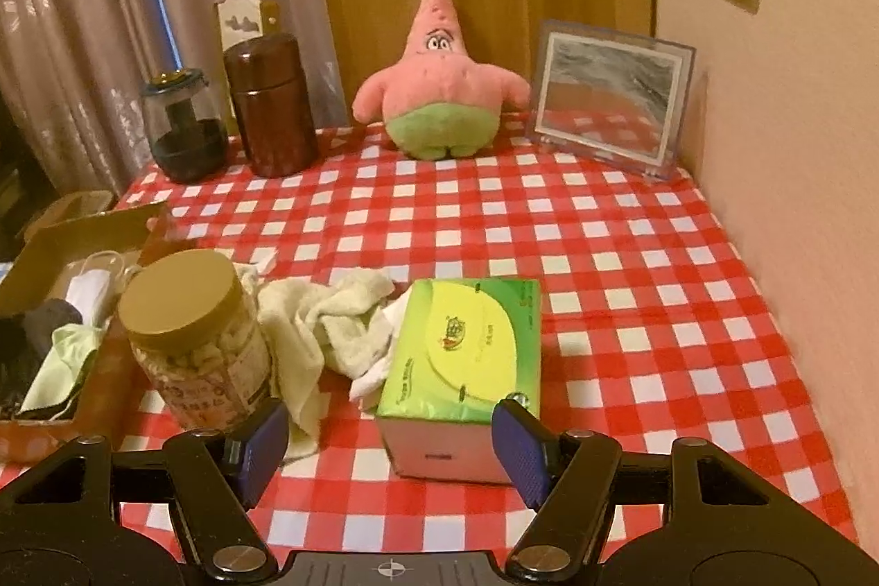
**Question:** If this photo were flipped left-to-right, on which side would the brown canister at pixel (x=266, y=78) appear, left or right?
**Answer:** Right

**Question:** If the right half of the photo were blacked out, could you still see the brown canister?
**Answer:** Yes

